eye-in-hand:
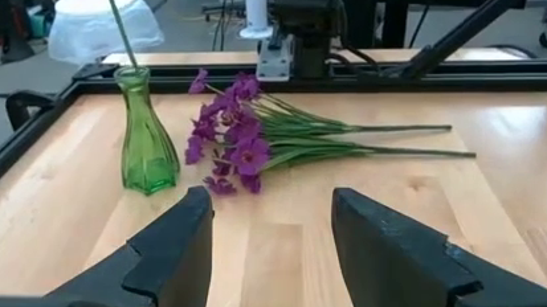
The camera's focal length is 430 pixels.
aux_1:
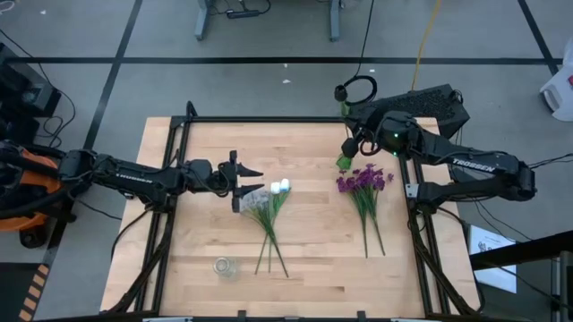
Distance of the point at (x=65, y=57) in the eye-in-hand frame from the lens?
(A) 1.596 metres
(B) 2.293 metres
B
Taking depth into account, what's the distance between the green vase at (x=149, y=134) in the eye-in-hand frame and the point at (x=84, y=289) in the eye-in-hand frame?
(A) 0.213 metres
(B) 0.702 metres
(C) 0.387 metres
C
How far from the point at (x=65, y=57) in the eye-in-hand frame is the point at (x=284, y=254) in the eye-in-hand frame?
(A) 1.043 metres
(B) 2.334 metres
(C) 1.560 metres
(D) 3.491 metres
B
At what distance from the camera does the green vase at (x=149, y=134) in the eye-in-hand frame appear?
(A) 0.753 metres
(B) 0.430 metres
B
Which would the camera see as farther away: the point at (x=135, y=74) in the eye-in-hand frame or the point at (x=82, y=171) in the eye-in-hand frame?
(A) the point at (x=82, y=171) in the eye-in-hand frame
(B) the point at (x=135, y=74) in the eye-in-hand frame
A
